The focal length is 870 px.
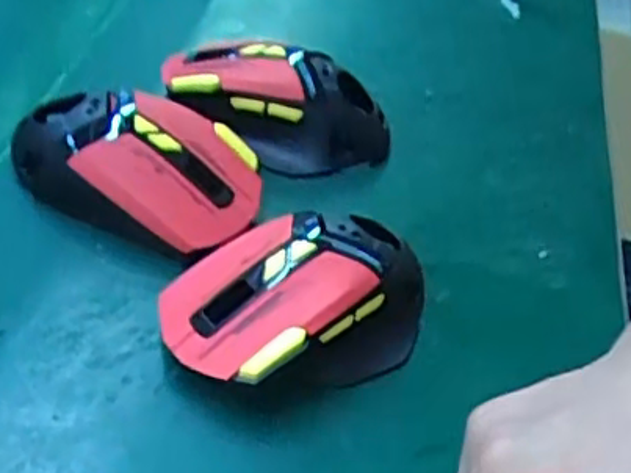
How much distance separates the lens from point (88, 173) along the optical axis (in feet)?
1.242

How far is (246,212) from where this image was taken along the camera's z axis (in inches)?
15.32

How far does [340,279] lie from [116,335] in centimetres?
9.3

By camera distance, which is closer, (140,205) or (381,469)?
(381,469)

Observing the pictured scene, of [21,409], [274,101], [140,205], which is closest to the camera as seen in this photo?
[21,409]

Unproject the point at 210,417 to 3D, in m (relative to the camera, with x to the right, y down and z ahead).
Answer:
(-0.040, 0.068, 0.329)

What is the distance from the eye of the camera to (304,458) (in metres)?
0.320

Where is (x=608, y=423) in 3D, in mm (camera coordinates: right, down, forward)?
(80, 51, 240)

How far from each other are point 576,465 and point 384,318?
13.7 centimetres

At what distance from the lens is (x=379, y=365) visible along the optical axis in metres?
0.350

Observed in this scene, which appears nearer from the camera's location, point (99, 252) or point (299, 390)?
point (299, 390)

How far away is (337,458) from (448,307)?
0.095m

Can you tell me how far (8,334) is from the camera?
0.341 metres

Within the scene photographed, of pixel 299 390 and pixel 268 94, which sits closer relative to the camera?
pixel 299 390

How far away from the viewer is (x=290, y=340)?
0.316 metres

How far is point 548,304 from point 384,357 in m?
0.093

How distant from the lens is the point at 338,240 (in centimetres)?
35.1

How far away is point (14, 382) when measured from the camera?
32.4 centimetres

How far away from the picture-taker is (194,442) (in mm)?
319

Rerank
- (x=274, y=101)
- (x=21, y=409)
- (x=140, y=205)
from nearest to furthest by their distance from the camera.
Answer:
(x=21, y=409) < (x=140, y=205) < (x=274, y=101)

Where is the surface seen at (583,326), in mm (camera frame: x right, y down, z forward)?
(118, 40, 384)

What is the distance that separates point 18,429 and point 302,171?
0.190 m

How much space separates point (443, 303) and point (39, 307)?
0.563 feet
